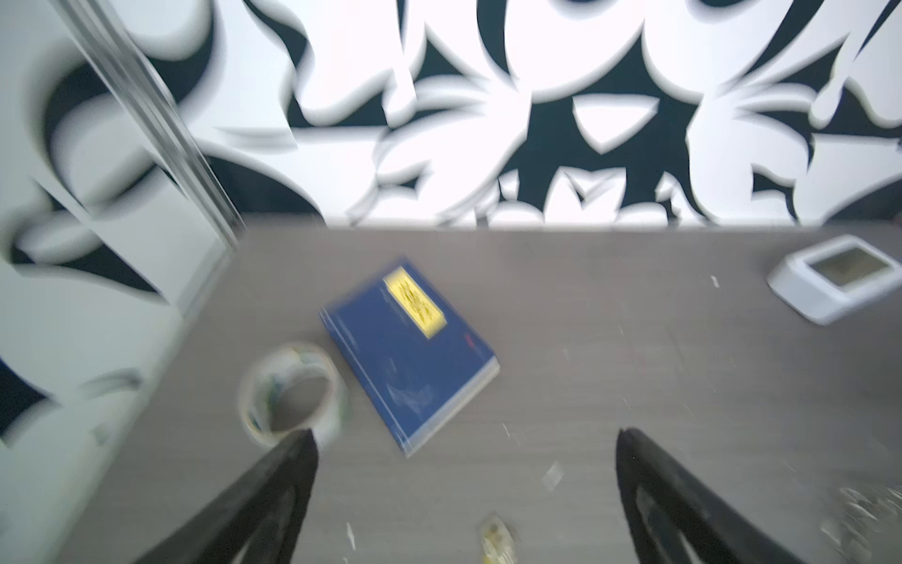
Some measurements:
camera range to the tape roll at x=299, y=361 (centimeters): 33.0
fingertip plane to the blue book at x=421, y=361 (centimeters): 21.6
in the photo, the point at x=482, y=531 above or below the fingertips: below
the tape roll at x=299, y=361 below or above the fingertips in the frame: above
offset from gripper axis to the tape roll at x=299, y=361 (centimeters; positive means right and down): -16.8, 14.0
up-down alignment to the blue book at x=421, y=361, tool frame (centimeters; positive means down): 16.0
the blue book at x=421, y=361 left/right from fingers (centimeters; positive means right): -4.3
